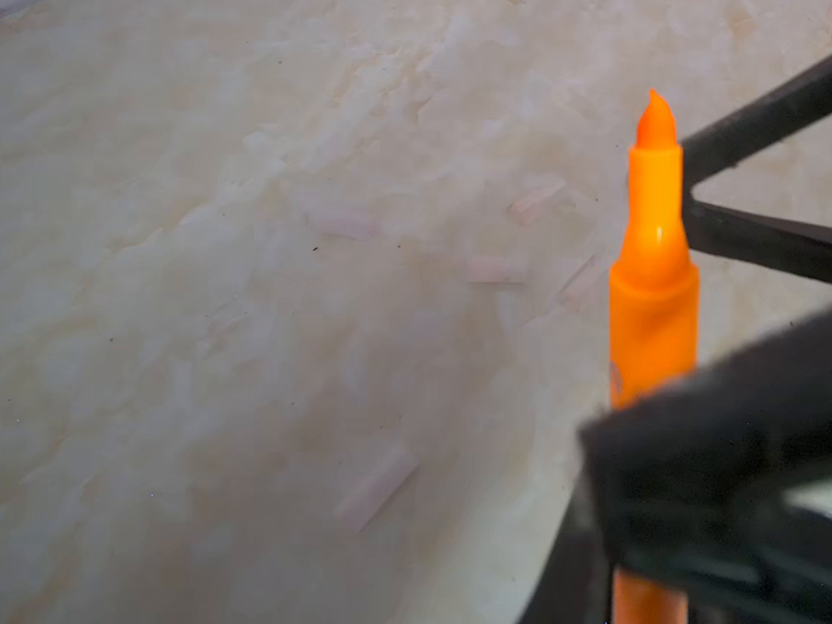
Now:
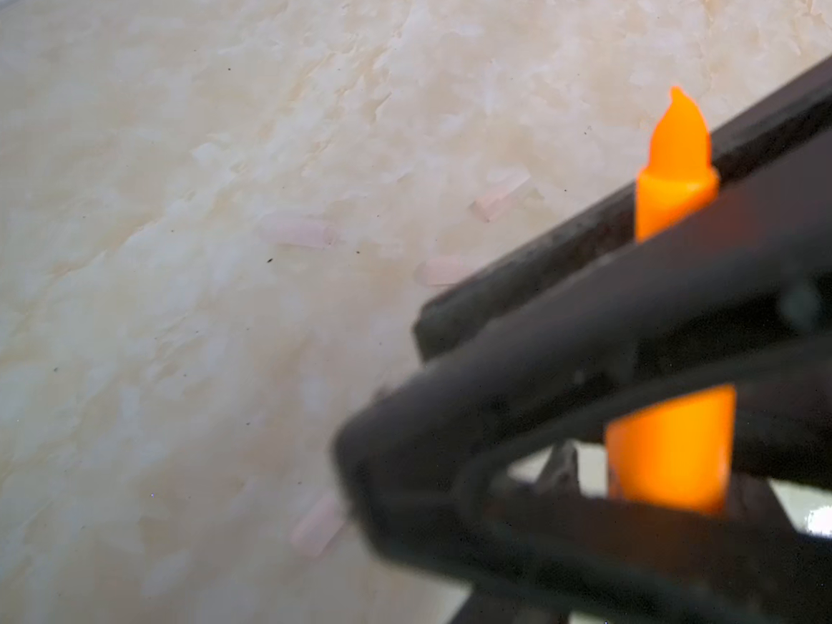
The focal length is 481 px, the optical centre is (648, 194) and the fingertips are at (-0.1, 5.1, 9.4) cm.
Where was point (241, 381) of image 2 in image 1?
[286, 363]
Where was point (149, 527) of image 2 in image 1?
[197, 496]
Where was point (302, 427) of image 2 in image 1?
[344, 410]
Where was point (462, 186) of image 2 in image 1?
[499, 189]
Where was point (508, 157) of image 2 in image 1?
[543, 164]
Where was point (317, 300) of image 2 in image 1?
[360, 289]
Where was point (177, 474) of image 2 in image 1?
[224, 448]
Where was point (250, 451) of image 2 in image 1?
[293, 429]
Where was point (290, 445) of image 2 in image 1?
[332, 426]
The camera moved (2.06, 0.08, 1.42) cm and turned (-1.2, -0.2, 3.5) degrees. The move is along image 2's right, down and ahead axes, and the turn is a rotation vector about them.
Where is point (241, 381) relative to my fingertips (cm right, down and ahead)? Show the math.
Same point in image 1: (286, 363)
Lens distortion: small
Without the rotation = (286, 363) rotated by (1.2, 0.2, -3.5) degrees = (302, 373)
Shift in x = 302 - 241 = 61 px
Pixels from centre = 302 - 648 = -346 px
Depth = (focal length * move right - pixels from centre * move ahead) / shift = (481 * 2.06 - (-346) * 1.42) / 61 = (990.86 - (-491.32)) / 61 = 1482.18 / 61 = 24.3 cm
Right of the camera: about -20.5 cm
Down from the camera: about 8.9 cm
From the fingertips = (right, down, depth) - fingertips = (-20.5, 8.9, 24.3) - (-0.1, 5.1, 9.4) = (-20.4, 3.8, 14.9) cm
Would closing now pinch that exact spot? no
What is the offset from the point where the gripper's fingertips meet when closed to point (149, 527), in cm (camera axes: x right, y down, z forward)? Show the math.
Same point in image 1: (197, 496)
Lens distortion: small
Without the rotation = (197, 496) rotated by (1.2, 0.2, -3.5) degrees = (225, 508)
Shift in x = 225 - 149 = 76 px
Pixels from centre = 225 - 648 = -423 px
Depth = (focal length * move right - pixels from centre * move ahead) / shift = (481 * 2.06 - (-423) * 1.42) / 76 = (990.86 - (-600.66)) / 76 = 1591.52 / 76 = 20.9 cm
Right of the camera: about -21.7 cm
Down from the camera: about 13.6 cm
From the fingertips = (right, down, depth) - fingertips = (-21.7, 13.6, 20.9) - (-0.1, 5.1, 9.4) = (-21.6, 8.5, 11.5) cm
Would closing now pinch that exact spot? no
